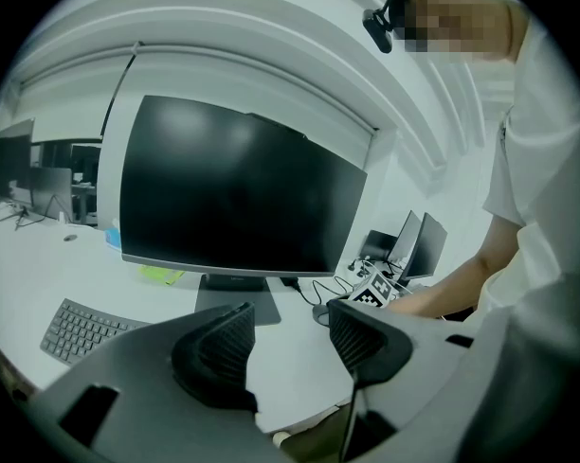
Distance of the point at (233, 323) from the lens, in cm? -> The point at (233, 323) sits about 7.1 cm away.
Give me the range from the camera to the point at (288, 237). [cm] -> I'd say 32.3 cm.
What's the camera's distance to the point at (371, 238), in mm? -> Maybe 930 mm.
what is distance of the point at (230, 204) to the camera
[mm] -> 256 mm, roughly.
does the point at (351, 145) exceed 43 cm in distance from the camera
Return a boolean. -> True
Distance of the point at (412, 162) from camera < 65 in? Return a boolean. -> True
